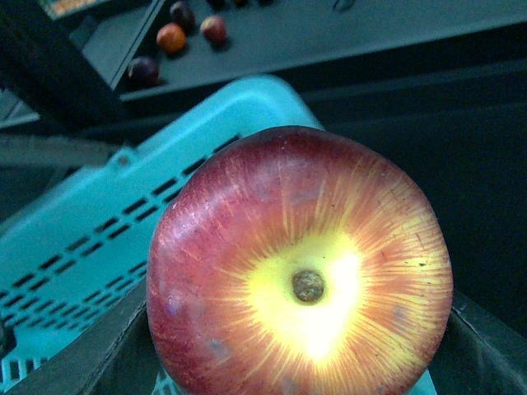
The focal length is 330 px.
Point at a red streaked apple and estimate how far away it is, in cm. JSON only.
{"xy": [300, 272], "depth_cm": 6.6}
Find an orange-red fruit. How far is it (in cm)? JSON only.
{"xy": [171, 37], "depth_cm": 95.7}
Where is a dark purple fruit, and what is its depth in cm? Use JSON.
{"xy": [142, 69], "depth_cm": 88.2}
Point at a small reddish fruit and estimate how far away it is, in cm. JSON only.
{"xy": [215, 28], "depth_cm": 90.2}
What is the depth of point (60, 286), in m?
0.295
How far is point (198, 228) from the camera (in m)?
0.064
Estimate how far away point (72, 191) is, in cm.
24.3
